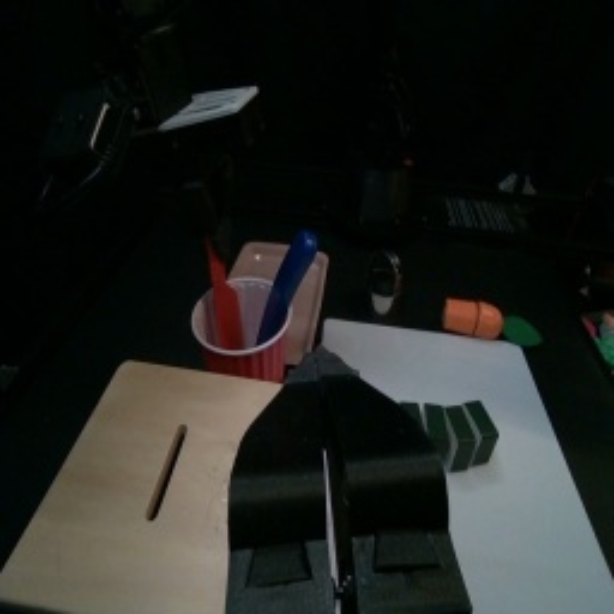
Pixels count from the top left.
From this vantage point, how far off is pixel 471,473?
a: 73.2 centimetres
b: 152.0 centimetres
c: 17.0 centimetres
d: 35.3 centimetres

d

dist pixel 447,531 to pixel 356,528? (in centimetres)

1.8 centimetres.

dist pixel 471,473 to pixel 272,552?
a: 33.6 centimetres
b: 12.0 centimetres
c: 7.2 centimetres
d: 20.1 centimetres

a

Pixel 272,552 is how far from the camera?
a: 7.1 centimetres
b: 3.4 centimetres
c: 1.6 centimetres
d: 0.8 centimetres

a

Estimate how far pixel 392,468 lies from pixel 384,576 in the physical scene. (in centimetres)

1.5 centimetres.

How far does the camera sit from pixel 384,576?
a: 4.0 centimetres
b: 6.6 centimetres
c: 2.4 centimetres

b

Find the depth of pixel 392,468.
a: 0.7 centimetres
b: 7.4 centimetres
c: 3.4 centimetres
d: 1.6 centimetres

b

